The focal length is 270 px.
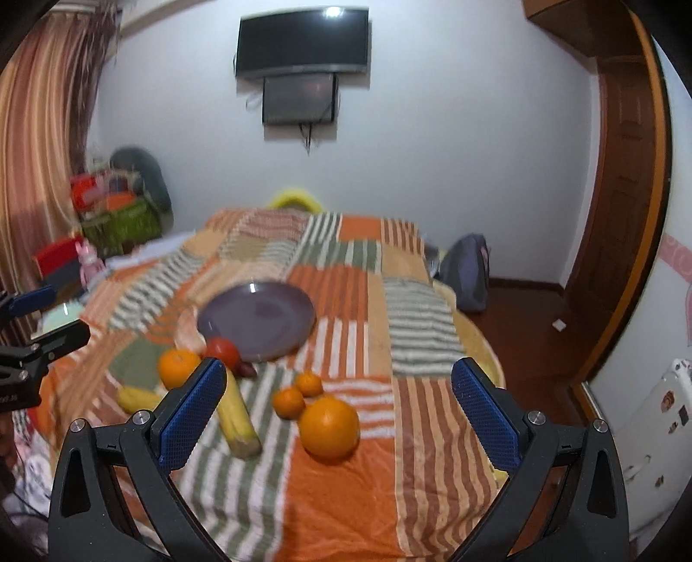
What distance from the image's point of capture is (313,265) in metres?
0.60

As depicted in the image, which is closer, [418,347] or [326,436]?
[326,436]

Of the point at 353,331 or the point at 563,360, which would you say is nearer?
the point at 353,331

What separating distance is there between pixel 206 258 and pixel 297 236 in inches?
10.09

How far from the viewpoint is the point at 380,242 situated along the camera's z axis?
67.9 centimetres

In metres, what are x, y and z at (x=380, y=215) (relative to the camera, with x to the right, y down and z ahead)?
(0.249, -0.417, 1.532)

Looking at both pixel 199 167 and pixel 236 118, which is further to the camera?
pixel 199 167

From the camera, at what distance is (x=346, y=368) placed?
0.36 m

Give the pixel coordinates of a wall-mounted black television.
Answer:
[303,43]

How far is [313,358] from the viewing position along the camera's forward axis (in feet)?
1.22

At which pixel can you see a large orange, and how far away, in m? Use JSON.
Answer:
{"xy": [330, 427], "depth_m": 0.231}

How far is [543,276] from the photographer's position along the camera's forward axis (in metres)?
1.65

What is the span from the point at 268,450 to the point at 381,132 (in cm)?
148.5

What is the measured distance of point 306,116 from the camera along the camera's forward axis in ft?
3.89

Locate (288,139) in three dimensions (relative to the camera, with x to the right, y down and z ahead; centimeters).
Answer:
(-28.3, -82.6, 132.4)

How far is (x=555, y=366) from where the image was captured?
1.04 metres

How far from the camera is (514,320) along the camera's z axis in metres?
1.39

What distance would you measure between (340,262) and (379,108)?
1.11 meters

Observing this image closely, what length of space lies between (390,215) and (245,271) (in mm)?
1145
